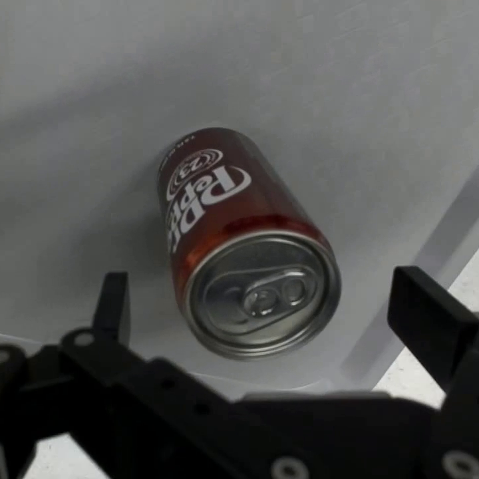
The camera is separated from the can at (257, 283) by 16.1 cm.
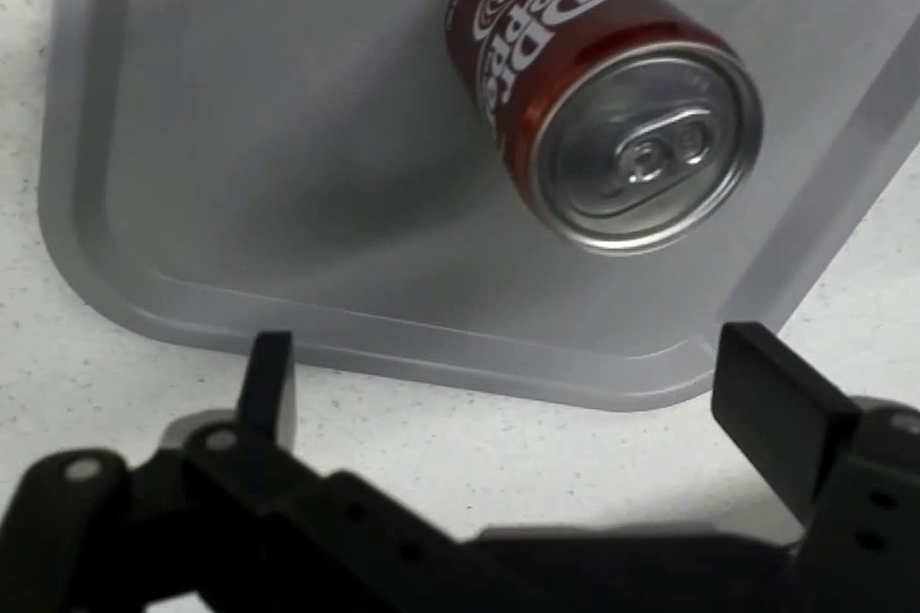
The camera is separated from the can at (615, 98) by 17.3 cm.
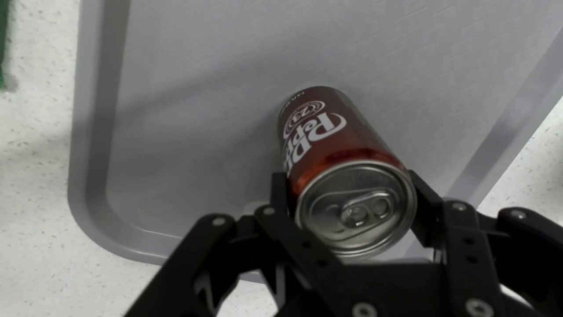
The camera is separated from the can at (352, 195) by 14.1 cm.
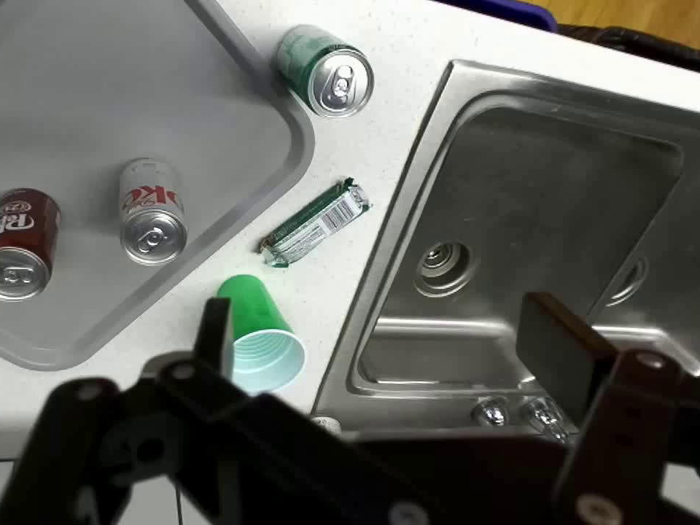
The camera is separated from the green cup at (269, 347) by 58.3 cm.
